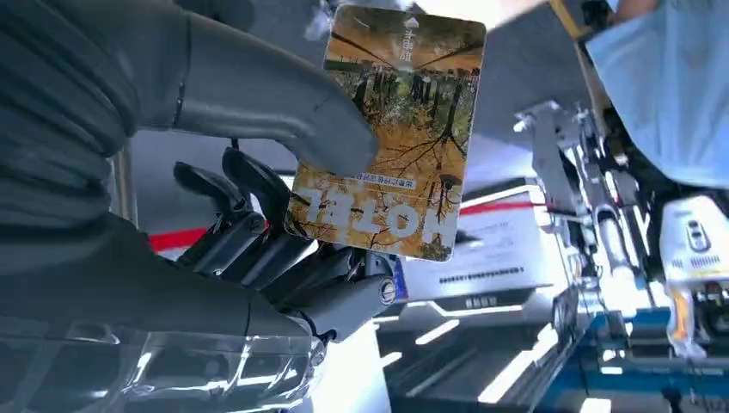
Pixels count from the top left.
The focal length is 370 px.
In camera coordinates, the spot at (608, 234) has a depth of 1.55 metres.
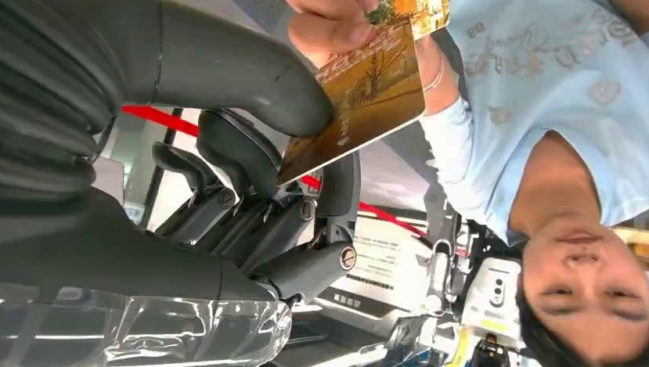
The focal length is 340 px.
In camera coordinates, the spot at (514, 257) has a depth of 1.42 metres.
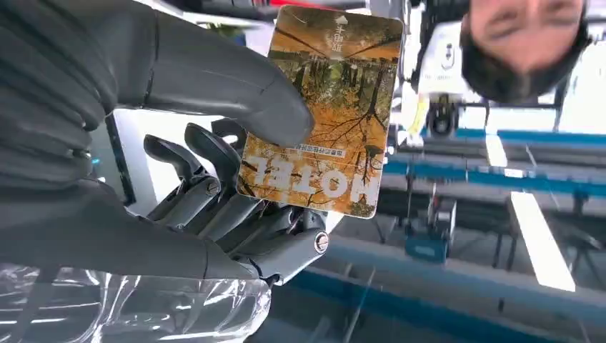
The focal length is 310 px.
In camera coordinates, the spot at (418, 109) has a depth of 1.50 metres.
